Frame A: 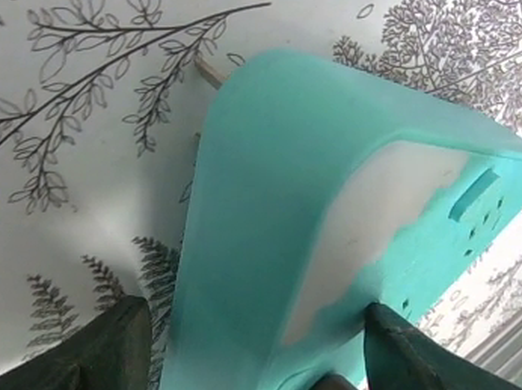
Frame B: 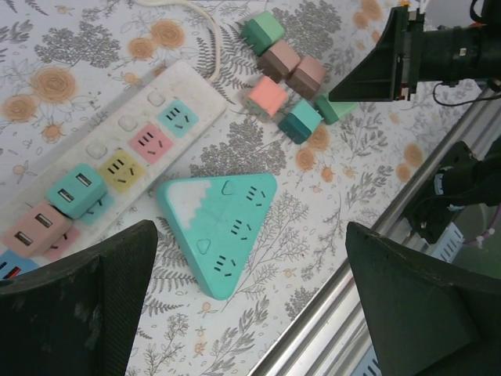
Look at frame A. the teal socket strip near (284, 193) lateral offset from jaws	Right: 0.2 inches.
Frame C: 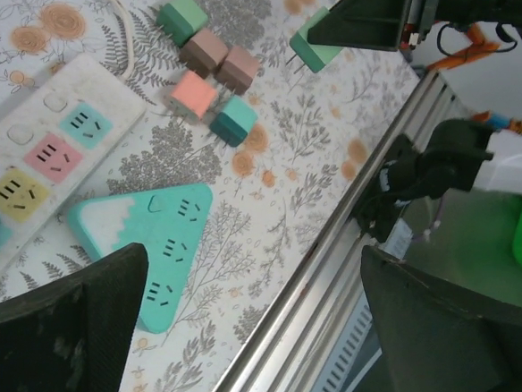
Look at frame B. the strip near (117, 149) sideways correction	Left: 5.3 inches.
